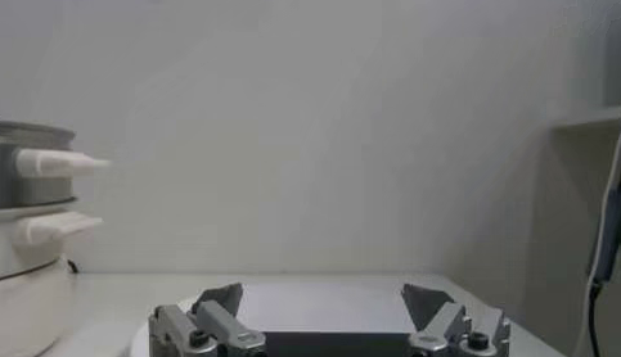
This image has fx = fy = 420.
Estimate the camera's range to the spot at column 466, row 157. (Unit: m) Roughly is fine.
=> 0.75 metres
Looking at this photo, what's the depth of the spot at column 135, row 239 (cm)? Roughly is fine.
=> 71 centimetres
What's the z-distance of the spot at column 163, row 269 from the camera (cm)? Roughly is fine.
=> 71 centimetres
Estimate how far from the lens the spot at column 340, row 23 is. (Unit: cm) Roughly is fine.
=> 73 centimetres
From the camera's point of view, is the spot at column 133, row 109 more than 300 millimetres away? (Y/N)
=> Y
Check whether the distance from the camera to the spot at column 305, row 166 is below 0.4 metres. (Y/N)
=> N
